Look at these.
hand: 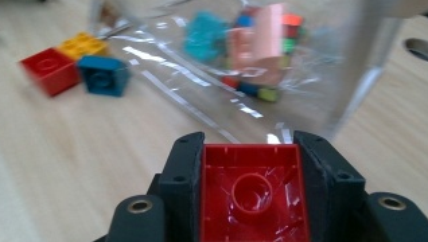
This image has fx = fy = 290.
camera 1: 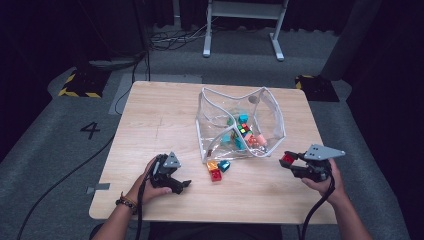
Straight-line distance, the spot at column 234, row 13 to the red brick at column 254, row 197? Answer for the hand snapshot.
0.319 m

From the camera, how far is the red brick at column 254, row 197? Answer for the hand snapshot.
0.090 m

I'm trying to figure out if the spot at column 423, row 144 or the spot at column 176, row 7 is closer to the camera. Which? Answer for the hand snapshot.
the spot at column 423, row 144

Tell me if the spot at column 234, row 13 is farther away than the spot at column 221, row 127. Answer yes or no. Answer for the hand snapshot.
yes

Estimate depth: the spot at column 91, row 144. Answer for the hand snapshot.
0.226 m

